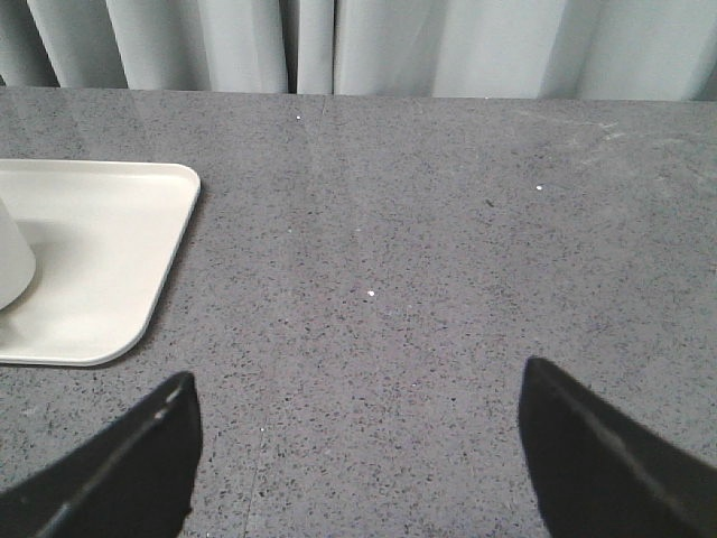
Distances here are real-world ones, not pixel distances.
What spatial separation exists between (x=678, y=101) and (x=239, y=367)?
0.568 m

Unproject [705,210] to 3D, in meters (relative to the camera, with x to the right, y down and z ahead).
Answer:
(0.310, -0.041, 0.493)

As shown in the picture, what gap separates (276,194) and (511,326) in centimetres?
24.1

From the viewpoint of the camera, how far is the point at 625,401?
0.356 m

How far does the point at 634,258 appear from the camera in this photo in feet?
1.474

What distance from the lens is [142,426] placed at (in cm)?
8.9

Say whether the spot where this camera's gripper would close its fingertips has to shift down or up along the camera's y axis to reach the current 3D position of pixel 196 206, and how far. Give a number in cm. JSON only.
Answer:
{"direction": "up", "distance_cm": 7.6}

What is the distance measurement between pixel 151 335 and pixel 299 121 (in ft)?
0.978

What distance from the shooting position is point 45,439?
0.336m

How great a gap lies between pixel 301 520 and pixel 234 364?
11.4 centimetres

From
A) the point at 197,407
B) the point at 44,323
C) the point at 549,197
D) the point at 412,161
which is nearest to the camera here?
the point at 197,407

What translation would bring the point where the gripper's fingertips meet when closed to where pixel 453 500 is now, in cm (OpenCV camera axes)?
(5.2, 10.5, 19.5)

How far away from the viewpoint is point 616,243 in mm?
461

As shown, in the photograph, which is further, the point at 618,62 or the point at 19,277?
the point at 618,62

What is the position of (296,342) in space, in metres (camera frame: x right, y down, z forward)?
(-0.041, 0.061, 0.388)

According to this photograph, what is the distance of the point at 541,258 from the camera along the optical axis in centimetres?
44.9

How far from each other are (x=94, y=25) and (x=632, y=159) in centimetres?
59.6

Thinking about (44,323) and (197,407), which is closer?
(197,407)

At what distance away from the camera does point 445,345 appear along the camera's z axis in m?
0.386

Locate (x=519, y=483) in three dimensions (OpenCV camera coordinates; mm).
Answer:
(94, 130, 319)

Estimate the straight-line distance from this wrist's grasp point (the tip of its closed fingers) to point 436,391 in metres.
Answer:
0.256

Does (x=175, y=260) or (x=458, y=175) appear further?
(x=458, y=175)

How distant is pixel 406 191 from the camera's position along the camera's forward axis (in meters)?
0.511

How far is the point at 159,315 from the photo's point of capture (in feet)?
1.328

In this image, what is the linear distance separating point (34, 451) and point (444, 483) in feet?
0.797

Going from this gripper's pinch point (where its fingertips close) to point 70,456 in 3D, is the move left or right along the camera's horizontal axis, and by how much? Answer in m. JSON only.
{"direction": "left", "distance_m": 0.045}

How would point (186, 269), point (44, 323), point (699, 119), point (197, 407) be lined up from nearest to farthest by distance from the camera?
1. point (197, 407)
2. point (44, 323)
3. point (186, 269)
4. point (699, 119)
